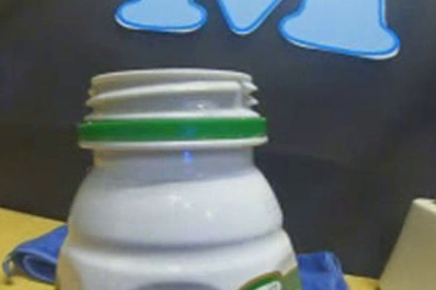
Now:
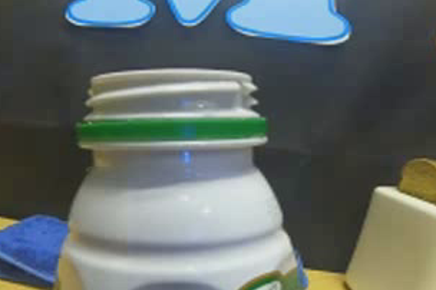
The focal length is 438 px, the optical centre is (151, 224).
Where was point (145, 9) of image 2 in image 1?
[197, 15]
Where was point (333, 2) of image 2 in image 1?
[384, 16]
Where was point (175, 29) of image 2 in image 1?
[227, 37]
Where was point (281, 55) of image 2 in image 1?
[330, 67]
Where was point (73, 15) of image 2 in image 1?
[123, 17]
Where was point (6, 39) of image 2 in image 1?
[52, 38]
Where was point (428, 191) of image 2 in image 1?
out of view
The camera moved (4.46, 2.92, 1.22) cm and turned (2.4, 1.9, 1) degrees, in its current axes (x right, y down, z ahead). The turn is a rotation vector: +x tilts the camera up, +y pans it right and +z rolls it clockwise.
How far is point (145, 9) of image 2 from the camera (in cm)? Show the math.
Same point in image 1: (197, 15)
Lens distortion: too large to triangulate
Depth by eye ≈ 48.8 cm
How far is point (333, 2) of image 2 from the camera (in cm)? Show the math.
Same point in image 1: (384, 16)
Lens distortion: too large to triangulate
Depth by eye ≈ 43.4 cm
